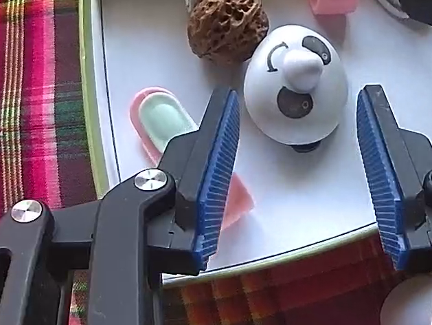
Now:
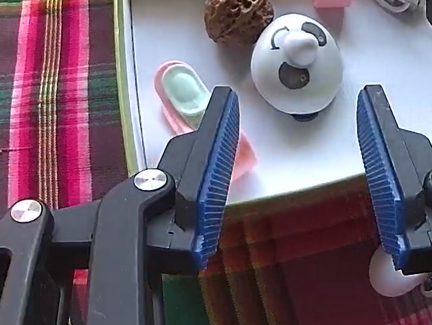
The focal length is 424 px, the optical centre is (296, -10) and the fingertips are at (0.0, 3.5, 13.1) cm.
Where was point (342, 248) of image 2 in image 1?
[350, 293]
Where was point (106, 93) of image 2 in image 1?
[74, 120]
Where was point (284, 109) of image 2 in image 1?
[283, 140]
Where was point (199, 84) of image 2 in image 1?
[182, 115]
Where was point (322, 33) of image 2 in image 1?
[325, 48]
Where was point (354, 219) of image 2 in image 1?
[362, 261]
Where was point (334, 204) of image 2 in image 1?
[340, 251]
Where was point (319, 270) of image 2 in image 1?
[325, 319]
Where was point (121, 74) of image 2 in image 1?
[88, 95]
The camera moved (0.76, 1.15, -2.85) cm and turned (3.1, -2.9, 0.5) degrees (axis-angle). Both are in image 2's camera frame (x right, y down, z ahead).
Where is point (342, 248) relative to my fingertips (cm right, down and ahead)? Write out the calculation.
In image 1: (350, 293)
Lens distortion: too large to triangulate
Depth ≈ 13.9 cm
Right of the camera ≈ 1.8 cm
Down from the camera ≈ 9.8 cm
Offset = (right, down, depth) − fingertips = (1.8, 9.8, 13.9) − (0.0, 3.5, 13.1) = (1.8, 6.3, 0.8) cm
Is that point where the fingertips would close? no
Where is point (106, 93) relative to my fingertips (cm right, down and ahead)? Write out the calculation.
In image 1: (74, 120)
Lens distortion: too large to triangulate
Depth ≈ 16.6 cm
Right of the camera ≈ -8.2 cm
Down from the camera ≈ 4.5 cm
Offset = (right, down, depth) − fingertips = (-8.2, 4.5, 16.6) − (0.0, 3.5, 13.1) = (-8.2, 1.0, 3.5) cm
Is that point where the fingertips would close? no
